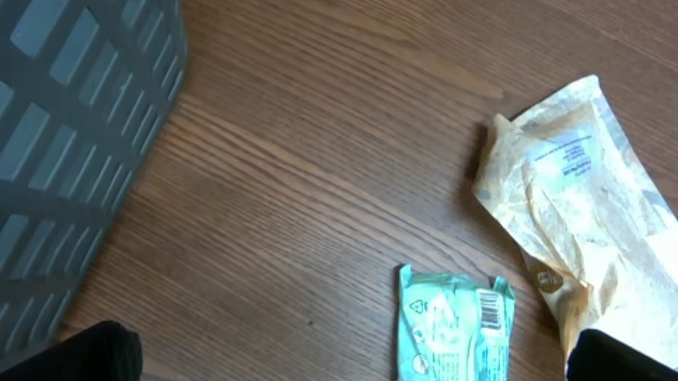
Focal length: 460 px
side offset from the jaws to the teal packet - 0.069 m to the right
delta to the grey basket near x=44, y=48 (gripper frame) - 0.095 m to the left, 0.050 m up, 0.076 m forward
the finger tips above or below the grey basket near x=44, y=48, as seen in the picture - below
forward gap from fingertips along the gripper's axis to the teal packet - 0.156 m
